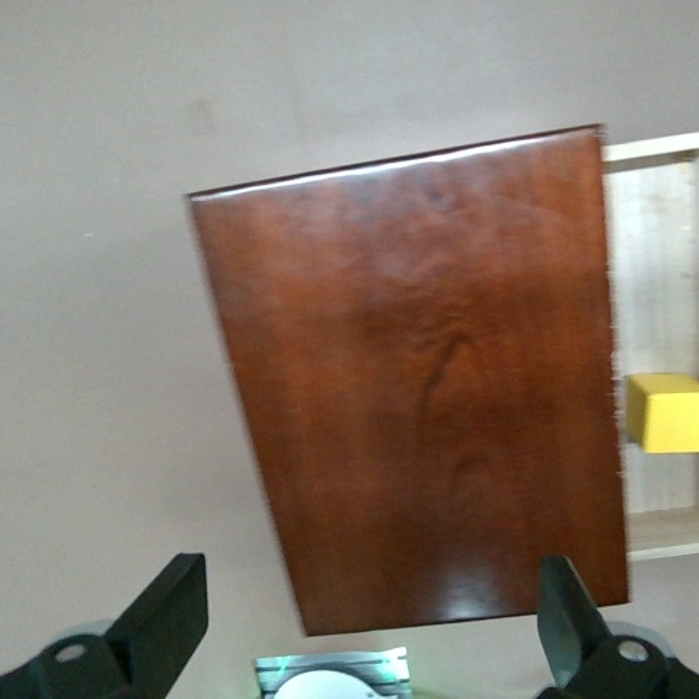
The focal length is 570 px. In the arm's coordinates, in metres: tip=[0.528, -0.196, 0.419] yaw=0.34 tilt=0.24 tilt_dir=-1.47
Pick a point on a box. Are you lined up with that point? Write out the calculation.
Box: pixel (420, 379)
Where the gripper would land: (412, 343)
Gap right in the picture ≈ 0.005 m
Gap up in the picture ≈ -0.025 m
Picture right, in the arm's axes = (cos(yaw), sin(yaw)) = (cos(0.34), sin(0.34)) = (0.943, 0.333)
Picture up, in the arm's axes = (-sin(yaw), cos(yaw)) = (-0.333, 0.943)
Move = gap right · picture right + gap up · picture up = 0.005 · (0.943, 0.333) + (-0.025) · (-0.333, 0.943) = (0.013, -0.022) m
Goal = tip + move = (0.528, -0.196) + (0.013, -0.022) = (0.541, -0.218) m
Distance to move = √(0.013² + (-0.022)²) = 0.026 m
Lined up (within 0.02 m)? 0.026 ≥ 0.02, so no
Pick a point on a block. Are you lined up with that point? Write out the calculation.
Block: pixel (672, 412)
Where the gripper would land: (412, 343)
Gap right in the picture ≈ 0.191 m
Gap up in the picture ≈ -0.068 m
Picture right, in the arm's axes = (cos(yaw), sin(yaw)) = (cos(0.34), sin(0.34)) = (0.943, 0.333)
Picture up, in the arm's axes = (-sin(yaw), cos(yaw)) = (-0.333, 0.943)
Move = gap right · picture right + gap up · picture up = 0.191 · (0.943, 0.333) + (-0.068) · (-0.333, 0.943) = (0.203, -0.001) m
Goal = tip + move = (0.528, -0.196) + (0.203, -0.001) = (0.731, -0.197) m
Distance to move = √(0.203² + (-0.001)²) = 0.203 m
Lined up (within 0.02 m)? 0.203 ≥ 0.02, so no
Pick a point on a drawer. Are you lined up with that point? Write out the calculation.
Drawer: pixel (674, 246)
Where the gripper would land: (412, 343)
Gap right in the picture ≈ 0.200 m
Gap up in the picture ≈ 0.048 m
Picture right, in the arm's axes = (cos(yaw), sin(yaw)) = (cos(0.34), sin(0.34)) = (0.943, 0.333)
Picture up, in the arm's axes = (-sin(yaw), cos(yaw)) = (-0.333, 0.943)
Move = gap right · picture right + gap up · picture up = 0.200 · (0.943, 0.333) + 0.048 · (-0.333, 0.943) = (0.173, 0.112) m
Goal = tip + move = (0.528, -0.196) + (0.173, 0.112) = (0.701, -0.084) m
Distance to move = √(0.173² + 0.112²) = 0.206 m
Lined up (within 0.02 m)? 0.206 ≥ 0.02, so no
